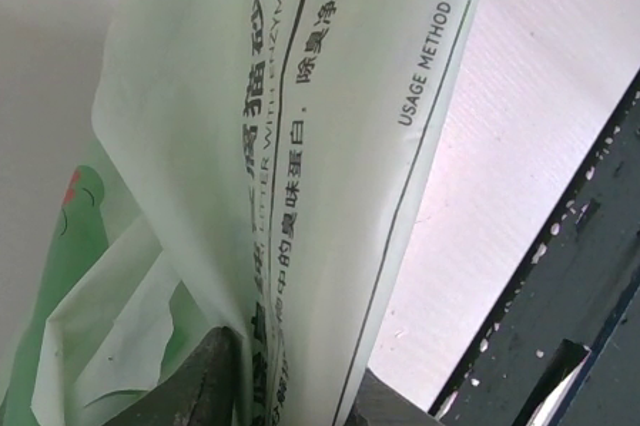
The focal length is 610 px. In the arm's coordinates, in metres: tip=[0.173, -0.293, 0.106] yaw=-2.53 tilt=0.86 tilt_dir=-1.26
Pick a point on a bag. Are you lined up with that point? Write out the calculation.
Bag: pixel (284, 42)
Where the gripper would land, going straight down: (194, 296)
Error right in the picture ~ -0.012 m, after correcting for the viewing angle (in raw pixels, the point is right of the landing spot)
Error up in the picture ~ 0.060 m
Picture right, in the arm's axes = (cos(yaw), sin(yaw)) = (cos(-2.53), sin(-2.53)) = (-0.819, -0.574)
Picture up, in the arm's axes = (-sin(yaw), cos(yaw)) = (0.574, -0.819)
Move = error right * picture right + error up * picture up = -0.012 * (-0.819, -0.574) + 0.060 * (0.574, -0.819) = (0.044, -0.042) m
Target = tip + move = (0.173, -0.293) + (0.044, -0.042) = (0.217, -0.335) m
Length of the move = sqrt(0.044**2 + (-0.042)**2) = 0.061 m
Lined up (within 0.02 m)? 0.061 >= 0.02, so no
